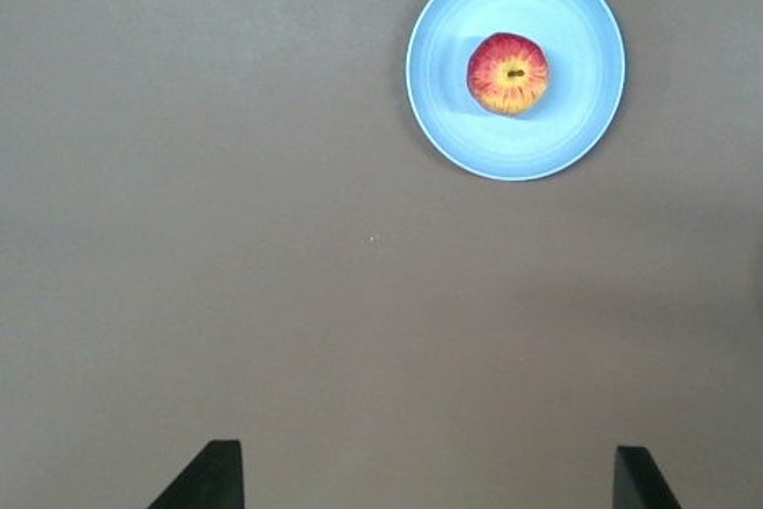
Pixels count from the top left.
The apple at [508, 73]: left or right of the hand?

right

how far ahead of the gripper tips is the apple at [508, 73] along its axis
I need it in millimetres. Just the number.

386

